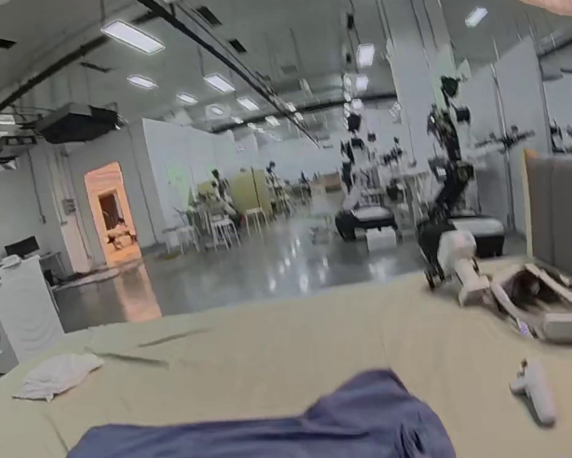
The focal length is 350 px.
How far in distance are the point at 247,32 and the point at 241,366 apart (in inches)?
342.43

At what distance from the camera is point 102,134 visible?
710.1cm

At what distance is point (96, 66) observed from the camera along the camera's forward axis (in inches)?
264.92

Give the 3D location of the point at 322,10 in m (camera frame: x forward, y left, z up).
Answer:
(6.953, -0.725, 4.930)

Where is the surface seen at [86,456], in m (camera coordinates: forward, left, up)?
(0.466, 0.371, -0.381)

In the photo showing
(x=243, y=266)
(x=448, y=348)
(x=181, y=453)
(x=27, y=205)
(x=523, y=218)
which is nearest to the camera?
(x=181, y=453)

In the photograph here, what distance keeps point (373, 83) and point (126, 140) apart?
17.924 feet

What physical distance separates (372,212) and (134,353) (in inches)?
138.48

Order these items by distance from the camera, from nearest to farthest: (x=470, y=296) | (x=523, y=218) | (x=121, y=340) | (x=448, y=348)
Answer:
(x=448, y=348) → (x=470, y=296) → (x=121, y=340) → (x=523, y=218)

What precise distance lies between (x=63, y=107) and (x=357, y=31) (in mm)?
5933

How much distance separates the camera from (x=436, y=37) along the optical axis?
532.6cm

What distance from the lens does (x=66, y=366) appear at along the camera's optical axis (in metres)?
0.85

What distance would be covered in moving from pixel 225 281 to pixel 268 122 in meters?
5.07

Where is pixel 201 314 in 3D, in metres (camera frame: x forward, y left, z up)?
(1.144, 0.290, -0.283)

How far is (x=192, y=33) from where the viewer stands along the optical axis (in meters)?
5.11

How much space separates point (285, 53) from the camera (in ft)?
25.72

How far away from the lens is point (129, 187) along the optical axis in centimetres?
718.7

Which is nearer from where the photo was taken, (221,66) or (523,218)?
(523,218)

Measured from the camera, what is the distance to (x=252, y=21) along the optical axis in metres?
7.30

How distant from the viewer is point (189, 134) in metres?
7.84

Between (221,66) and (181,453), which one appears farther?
(221,66)

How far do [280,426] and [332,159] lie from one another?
7.51 meters

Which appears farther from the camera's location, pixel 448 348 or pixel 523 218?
pixel 523 218
